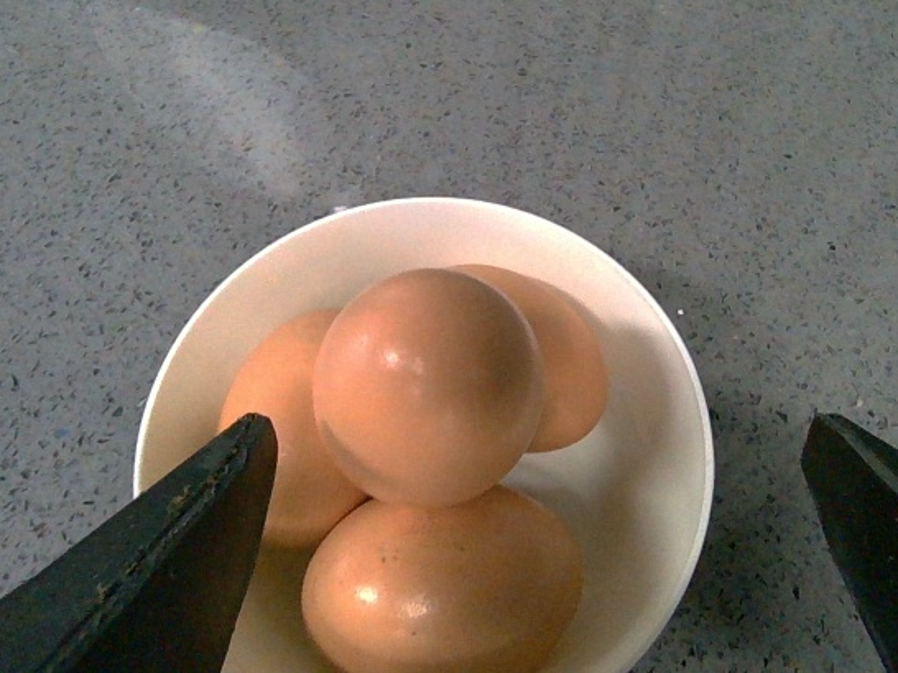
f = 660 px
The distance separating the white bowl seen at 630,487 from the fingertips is 62 mm.
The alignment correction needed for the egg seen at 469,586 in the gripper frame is 9 mm left and 38 mm down.
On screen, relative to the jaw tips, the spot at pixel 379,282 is higher.
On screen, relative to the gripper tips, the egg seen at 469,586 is lower.
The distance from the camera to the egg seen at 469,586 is 119 mm.
